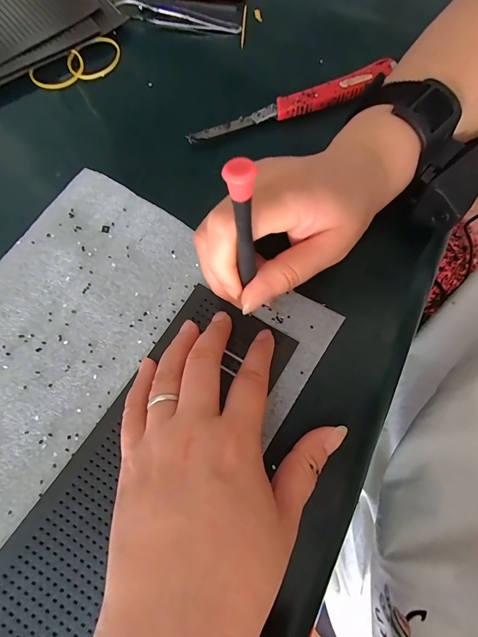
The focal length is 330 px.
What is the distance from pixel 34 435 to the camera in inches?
8.11

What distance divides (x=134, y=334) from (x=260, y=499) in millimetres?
137

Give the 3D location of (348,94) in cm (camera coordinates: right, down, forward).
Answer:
(9.2, -18.8, 27.7)

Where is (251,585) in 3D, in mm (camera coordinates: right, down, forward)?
(5, 104, 129)

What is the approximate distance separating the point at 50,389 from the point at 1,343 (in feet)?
0.16

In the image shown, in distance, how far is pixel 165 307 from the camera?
234 millimetres

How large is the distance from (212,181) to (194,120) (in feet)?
0.21

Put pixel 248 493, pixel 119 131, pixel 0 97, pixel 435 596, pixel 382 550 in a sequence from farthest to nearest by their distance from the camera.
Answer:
pixel 119 131 → pixel 0 97 → pixel 382 550 → pixel 435 596 → pixel 248 493

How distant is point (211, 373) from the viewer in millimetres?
172

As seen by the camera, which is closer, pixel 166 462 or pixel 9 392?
pixel 166 462

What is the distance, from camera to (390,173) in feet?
0.67

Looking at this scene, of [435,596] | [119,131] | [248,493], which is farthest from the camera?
[119,131]

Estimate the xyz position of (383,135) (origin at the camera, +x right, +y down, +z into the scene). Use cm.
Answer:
(8.9, -11.2, 20.3)

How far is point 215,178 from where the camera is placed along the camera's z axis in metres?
0.38

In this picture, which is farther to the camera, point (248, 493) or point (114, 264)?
point (114, 264)

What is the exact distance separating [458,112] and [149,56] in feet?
0.93

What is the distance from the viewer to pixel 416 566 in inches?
7.93

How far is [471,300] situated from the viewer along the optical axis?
25.4 centimetres

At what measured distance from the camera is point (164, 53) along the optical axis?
322mm

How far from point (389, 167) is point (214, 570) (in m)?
0.23

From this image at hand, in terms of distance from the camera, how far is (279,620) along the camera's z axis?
6.65 inches

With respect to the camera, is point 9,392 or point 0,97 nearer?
point 9,392

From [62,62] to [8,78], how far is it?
0.159 ft
